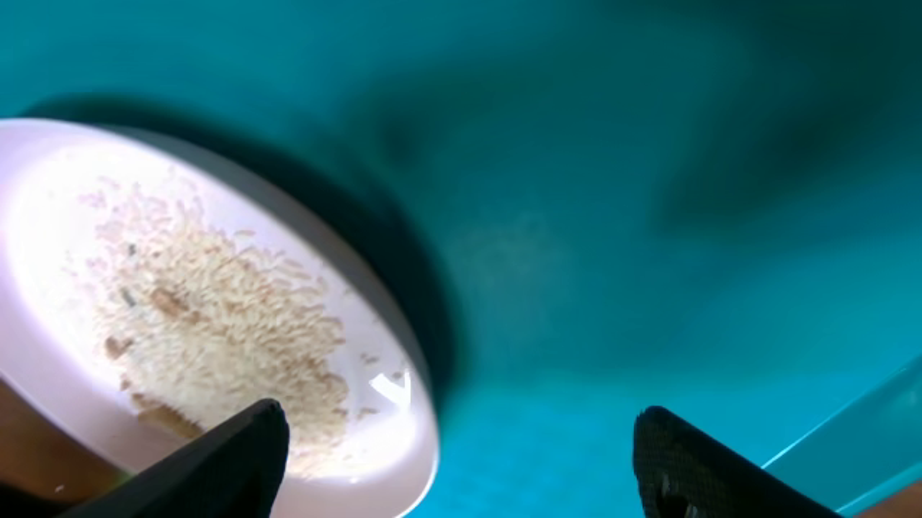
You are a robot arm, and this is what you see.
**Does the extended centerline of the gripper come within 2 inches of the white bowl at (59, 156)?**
No

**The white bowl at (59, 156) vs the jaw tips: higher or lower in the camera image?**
Higher

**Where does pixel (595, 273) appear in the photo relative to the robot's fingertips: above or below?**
Above

